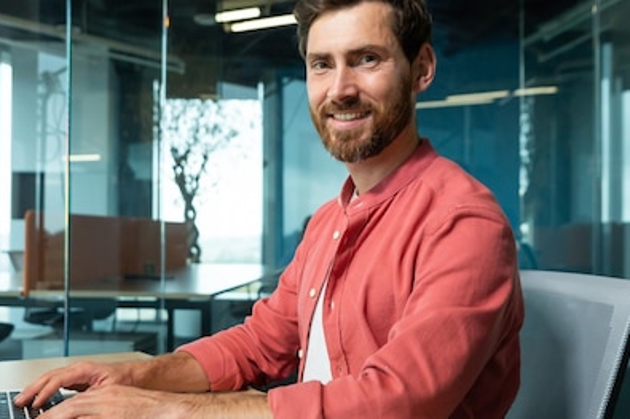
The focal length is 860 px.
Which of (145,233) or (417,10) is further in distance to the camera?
(145,233)

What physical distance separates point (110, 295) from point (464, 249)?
2.40m

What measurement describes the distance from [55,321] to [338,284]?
8.00ft

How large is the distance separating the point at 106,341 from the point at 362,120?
7.30ft

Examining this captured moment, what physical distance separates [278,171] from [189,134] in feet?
1.41

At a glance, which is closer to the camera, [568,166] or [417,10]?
[417,10]

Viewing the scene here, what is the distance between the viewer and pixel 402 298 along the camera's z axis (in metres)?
1.20

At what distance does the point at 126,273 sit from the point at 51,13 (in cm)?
119

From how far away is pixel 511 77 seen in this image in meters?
3.77

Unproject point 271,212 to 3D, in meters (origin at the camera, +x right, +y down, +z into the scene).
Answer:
(-0.19, 0.01, 3.73)

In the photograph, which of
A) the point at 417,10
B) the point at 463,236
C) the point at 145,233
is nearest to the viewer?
the point at 463,236

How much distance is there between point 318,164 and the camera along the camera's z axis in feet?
12.4

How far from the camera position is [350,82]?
1.39 meters

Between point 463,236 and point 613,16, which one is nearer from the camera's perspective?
point 463,236

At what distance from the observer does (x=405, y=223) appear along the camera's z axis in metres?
1.22

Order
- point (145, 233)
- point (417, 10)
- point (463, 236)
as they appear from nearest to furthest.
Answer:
point (463, 236)
point (417, 10)
point (145, 233)

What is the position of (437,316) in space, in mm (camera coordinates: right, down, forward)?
(144, 126, 1024)

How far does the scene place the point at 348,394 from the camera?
960mm

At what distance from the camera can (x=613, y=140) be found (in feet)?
11.9

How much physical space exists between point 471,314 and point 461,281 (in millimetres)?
49

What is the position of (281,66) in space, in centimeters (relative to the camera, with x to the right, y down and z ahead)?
(-14, -62, 372)

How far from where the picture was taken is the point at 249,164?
3.69 meters

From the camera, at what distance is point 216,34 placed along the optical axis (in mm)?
3630
